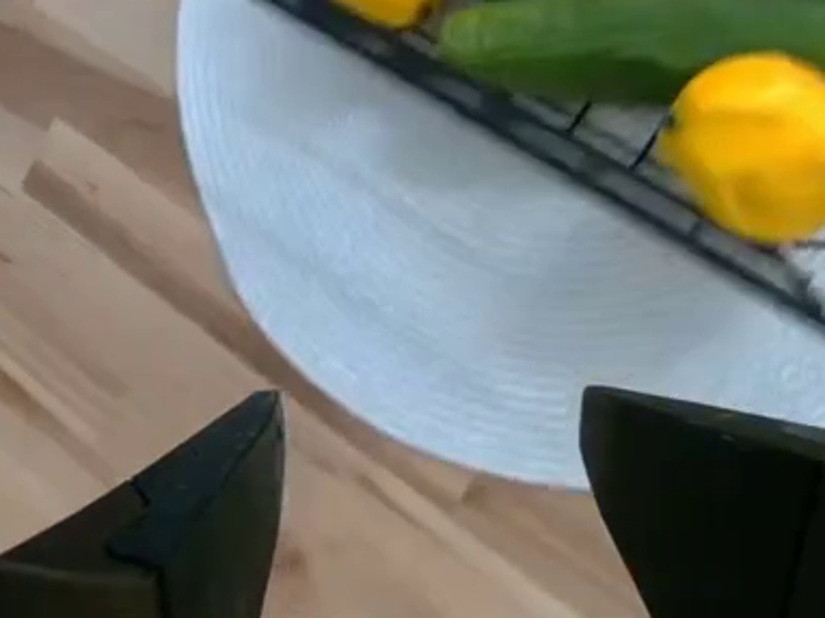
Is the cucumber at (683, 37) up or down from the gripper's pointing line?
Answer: Up
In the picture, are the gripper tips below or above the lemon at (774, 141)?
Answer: Below
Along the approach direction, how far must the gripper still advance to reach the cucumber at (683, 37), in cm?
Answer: 15.1 cm
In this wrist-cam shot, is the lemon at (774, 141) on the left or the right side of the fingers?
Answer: Right
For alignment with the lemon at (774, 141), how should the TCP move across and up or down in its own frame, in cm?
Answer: 10.1 cm right and 2.9 cm up
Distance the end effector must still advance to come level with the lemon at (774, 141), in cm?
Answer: 10.3 cm
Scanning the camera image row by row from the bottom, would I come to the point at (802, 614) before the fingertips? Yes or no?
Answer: Yes
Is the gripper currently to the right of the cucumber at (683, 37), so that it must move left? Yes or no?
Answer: No
